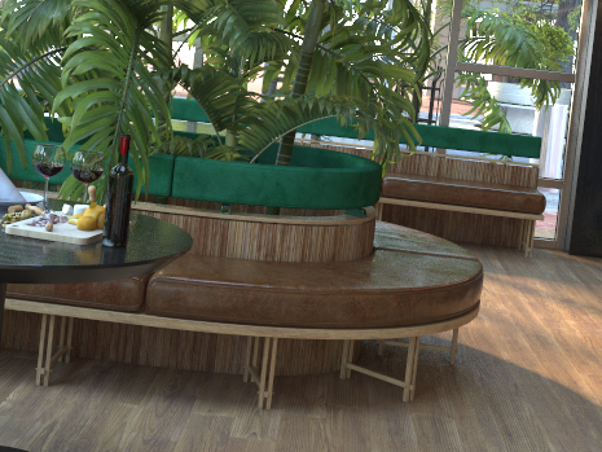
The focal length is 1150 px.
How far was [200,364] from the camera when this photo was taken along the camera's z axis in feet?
15.3

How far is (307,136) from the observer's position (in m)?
8.88

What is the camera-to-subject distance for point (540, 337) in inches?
234

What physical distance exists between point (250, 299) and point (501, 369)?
156 cm

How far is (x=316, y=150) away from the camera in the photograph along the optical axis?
5600 millimetres

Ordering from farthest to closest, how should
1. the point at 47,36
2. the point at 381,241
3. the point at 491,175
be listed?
the point at 491,175, the point at 381,241, the point at 47,36

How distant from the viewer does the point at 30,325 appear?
4.67 m

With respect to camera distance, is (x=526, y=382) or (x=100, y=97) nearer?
(x=100, y=97)

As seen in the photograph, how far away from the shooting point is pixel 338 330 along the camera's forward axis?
4.26 meters

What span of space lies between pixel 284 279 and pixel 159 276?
18.4 inches

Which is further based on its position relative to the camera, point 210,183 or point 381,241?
point 381,241

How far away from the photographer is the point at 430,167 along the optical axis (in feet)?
28.5

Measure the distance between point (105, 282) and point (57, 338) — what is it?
67 centimetres

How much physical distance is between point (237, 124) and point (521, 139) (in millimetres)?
4028

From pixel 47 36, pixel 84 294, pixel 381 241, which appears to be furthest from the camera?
pixel 381 241

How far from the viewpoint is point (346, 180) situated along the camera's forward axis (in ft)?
15.5

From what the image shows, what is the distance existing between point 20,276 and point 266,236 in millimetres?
1957

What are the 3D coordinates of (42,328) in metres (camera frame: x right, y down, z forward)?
(-0.94, 0.37, 4.24)

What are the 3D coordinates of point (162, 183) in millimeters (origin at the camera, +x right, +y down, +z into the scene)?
(-550, -170, 4558)

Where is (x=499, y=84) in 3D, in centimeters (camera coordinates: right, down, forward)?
(151, -108, 876)

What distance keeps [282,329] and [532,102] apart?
16.7 ft

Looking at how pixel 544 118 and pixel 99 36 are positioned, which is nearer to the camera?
pixel 99 36

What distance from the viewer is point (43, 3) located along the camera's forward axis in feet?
14.9
